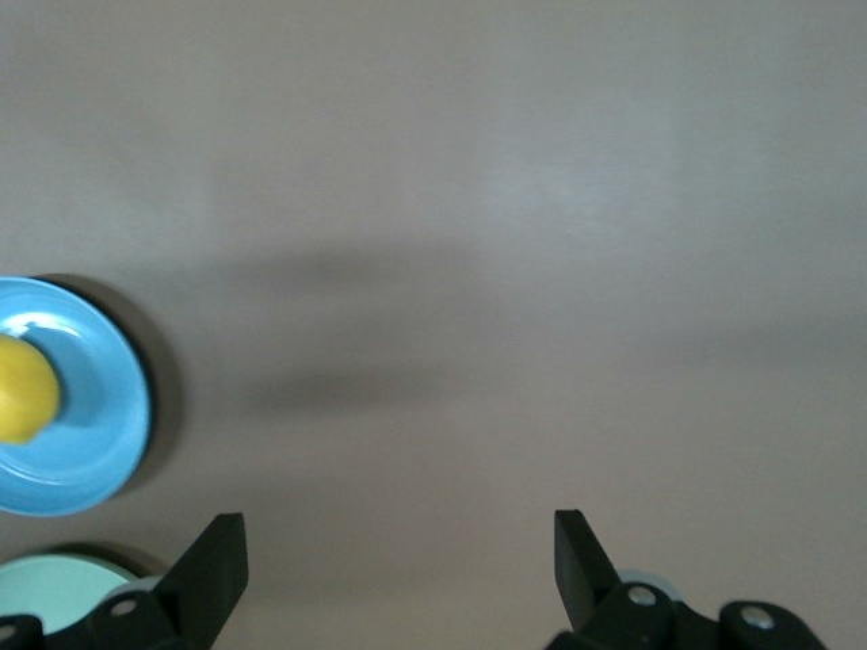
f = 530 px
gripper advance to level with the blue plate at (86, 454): 268 mm.
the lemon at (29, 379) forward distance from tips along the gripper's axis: 236 mm.
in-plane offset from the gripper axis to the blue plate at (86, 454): 281 mm left, then 78 mm down.
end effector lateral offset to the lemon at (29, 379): 298 mm left.
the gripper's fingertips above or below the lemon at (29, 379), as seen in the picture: Below.
